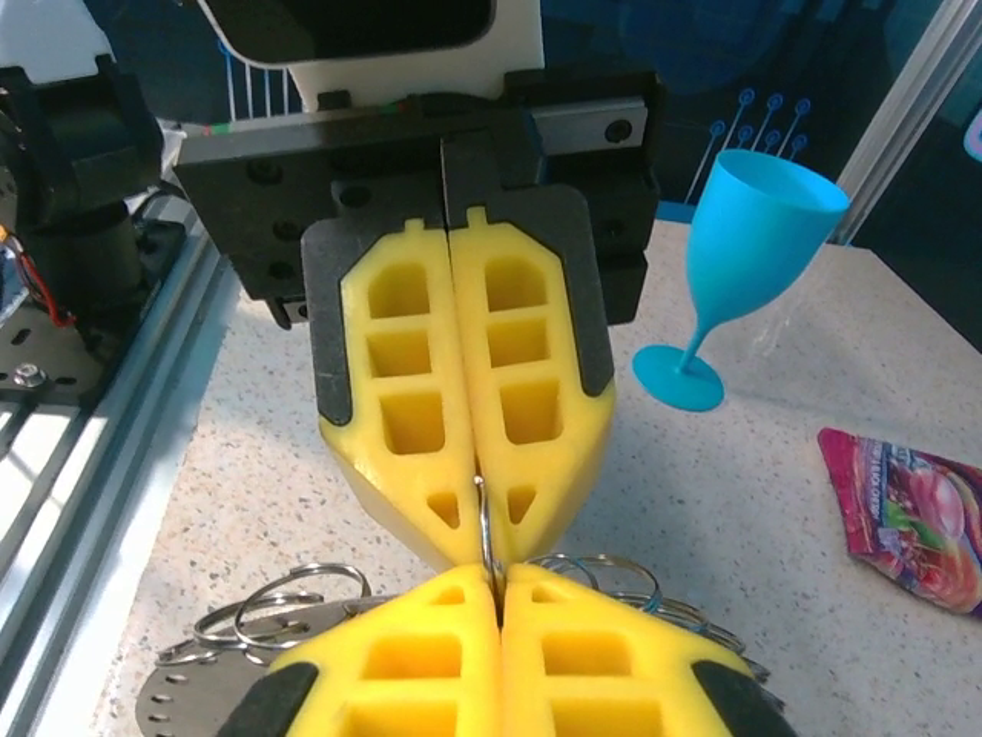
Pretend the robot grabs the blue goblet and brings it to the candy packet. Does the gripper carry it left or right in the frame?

Right.

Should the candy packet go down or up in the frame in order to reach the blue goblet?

Up.

